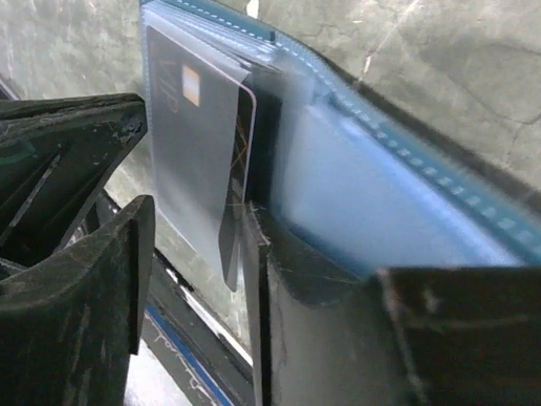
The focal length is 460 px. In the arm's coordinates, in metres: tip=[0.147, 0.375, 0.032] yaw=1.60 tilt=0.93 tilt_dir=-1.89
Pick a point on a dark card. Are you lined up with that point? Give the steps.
Dark card: at (198, 111)
Going straight down, the gripper lands at: (218, 199)
Error right in the picture: about -0.008 m
Error up in the picture: about 0.030 m
Picture right, in the arm's axes = (cos(yaw), sin(yaw)) = (cos(1.60), sin(1.60)) = (-0.029, 1.000)
Picture up, in the arm's axes = (-sin(yaw), cos(yaw)) = (-1.000, -0.029)
Move = error right * picture right + error up * picture up = -0.008 * (-0.029, 1.000) + 0.030 * (-1.000, -0.029) = (-0.030, -0.009) m
Goal = tip + move = (0.147, 0.375) + (-0.030, -0.009) = (0.117, 0.366) m
Distance to move = sqrt((-0.030)^2 + (-0.009)^2) = 0.031 m
Lined up (within 0.02 m)? 0.031 >= 0.02, so no
